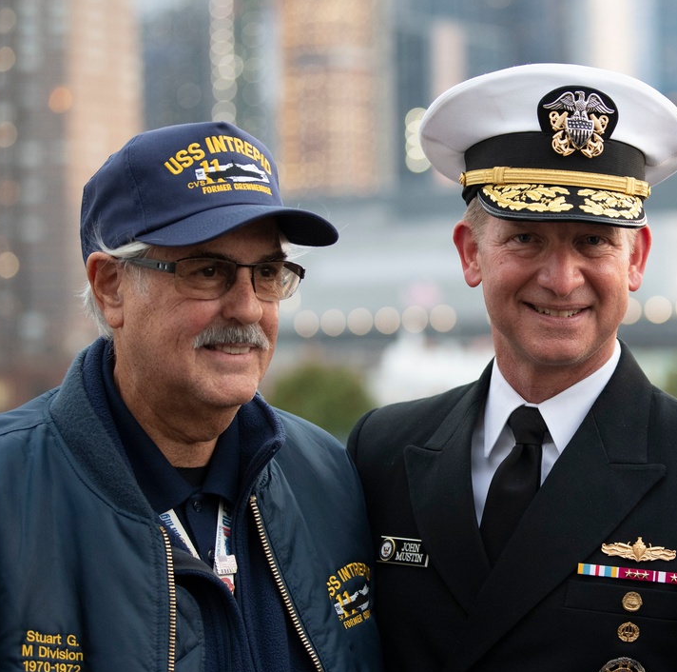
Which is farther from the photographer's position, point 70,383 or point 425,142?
point 425,142

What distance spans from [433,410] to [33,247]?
5564 centimetres

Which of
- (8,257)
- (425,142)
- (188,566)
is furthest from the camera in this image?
(8,257)

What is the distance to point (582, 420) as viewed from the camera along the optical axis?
327cm

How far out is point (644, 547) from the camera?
121 inches

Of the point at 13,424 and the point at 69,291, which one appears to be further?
the point at 69,291

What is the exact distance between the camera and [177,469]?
120 inches

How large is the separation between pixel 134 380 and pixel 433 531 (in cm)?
82

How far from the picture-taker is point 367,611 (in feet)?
10.8

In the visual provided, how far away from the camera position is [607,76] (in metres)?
3.28

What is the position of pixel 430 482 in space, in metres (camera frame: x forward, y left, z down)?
(3.38, -0.23, 0.36)

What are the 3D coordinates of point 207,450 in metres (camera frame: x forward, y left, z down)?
(3.10, 0.30, 0.26)

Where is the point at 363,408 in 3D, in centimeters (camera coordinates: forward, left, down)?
(4026, -74, 214)

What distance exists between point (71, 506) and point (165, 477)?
22cm

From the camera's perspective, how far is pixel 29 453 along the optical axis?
2907mm

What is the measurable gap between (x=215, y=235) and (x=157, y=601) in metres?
0.76

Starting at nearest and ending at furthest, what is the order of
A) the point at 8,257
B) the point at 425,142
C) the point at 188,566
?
the point at 188,566 < the point at 425,142 < the point at 8,257

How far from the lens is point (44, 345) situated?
56.9 metres

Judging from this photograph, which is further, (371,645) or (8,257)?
(8,257)

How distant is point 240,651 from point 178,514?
0.33 metres

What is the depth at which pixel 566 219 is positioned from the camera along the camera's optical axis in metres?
3.10

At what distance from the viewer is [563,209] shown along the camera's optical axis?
10.2 ft

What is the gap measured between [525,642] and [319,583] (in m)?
0.48
